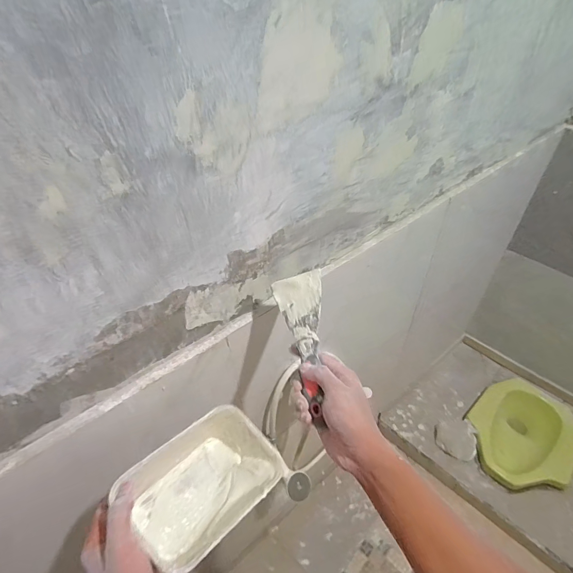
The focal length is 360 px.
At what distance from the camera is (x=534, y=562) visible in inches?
48.08

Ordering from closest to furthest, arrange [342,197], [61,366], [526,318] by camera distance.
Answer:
[61,366]
[342,197]
[526,318]

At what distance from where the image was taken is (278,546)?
1.24 meters

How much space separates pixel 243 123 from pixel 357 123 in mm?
196

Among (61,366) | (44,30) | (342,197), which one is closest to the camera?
(44,30)

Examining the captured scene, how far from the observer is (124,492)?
0.38m

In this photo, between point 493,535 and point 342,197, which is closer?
point 342,197

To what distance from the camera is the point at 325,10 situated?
0.39m

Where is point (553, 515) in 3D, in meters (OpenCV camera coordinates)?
(0.922, 0.792, 1.248)

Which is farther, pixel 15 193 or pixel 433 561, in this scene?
pixel 433 561

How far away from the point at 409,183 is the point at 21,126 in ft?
1.99

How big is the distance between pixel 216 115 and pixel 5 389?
356mm

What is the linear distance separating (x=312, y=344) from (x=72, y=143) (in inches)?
12.93

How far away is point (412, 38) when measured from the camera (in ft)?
1.63

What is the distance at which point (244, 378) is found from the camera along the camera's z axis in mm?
639

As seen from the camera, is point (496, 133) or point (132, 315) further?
point (496, 133)

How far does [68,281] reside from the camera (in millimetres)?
356

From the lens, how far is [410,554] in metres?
0.37

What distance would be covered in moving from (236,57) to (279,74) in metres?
0.06

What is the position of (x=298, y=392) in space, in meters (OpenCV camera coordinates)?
(0.015, 0.132, 0.449)

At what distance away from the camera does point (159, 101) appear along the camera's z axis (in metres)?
0.33

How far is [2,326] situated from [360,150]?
1.634ft

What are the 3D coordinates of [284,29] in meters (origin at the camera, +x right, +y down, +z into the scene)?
(-0.002, -0.262, 0.367)
